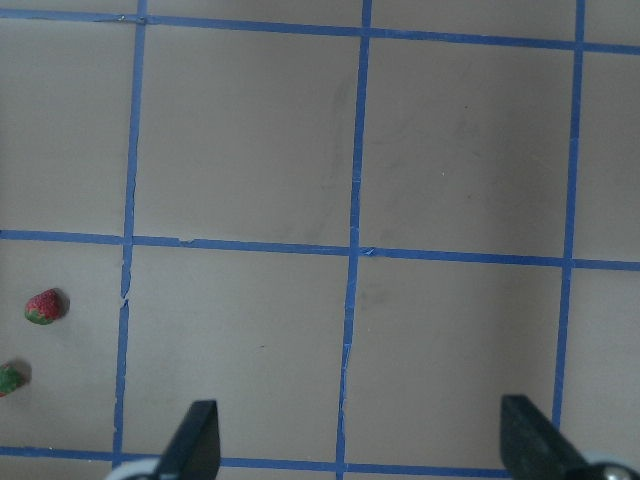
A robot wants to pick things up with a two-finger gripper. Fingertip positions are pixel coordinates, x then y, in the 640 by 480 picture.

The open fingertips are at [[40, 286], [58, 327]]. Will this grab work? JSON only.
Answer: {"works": true}

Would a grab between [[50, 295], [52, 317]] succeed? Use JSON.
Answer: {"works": false, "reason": "too_narrow"}

